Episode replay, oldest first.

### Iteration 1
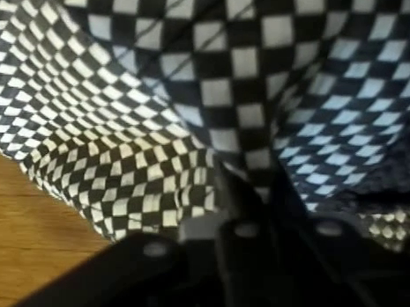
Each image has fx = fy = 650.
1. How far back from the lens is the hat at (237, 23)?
12.8 cm
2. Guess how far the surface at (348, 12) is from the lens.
13.5 cm

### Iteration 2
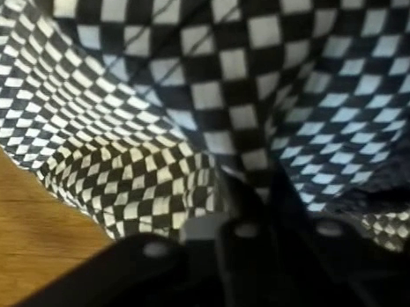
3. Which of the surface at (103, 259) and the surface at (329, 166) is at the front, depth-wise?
the surface at (103, 259)
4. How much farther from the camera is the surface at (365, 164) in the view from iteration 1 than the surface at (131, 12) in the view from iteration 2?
5.2 cm
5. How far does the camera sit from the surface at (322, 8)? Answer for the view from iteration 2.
13.3 cm
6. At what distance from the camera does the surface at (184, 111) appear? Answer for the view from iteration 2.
13.5 cm
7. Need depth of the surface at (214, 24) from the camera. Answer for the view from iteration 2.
12.9 cm
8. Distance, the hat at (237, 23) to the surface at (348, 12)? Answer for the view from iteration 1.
2.4 cm
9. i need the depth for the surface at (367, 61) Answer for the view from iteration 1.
14.9 cm
